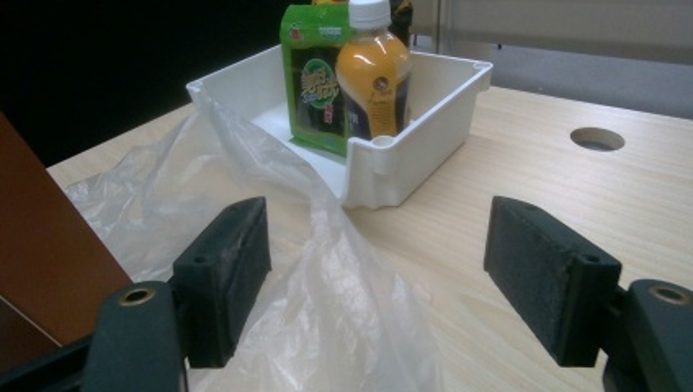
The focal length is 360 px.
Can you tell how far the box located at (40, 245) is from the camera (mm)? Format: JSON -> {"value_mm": 149}
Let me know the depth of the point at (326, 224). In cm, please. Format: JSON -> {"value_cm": 15.8}
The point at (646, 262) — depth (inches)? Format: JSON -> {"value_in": 10.1}
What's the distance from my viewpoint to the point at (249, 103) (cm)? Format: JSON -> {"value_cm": 48.3}
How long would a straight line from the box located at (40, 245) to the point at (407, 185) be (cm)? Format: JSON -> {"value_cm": 25.2}
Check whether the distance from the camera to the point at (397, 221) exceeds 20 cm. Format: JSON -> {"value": true}
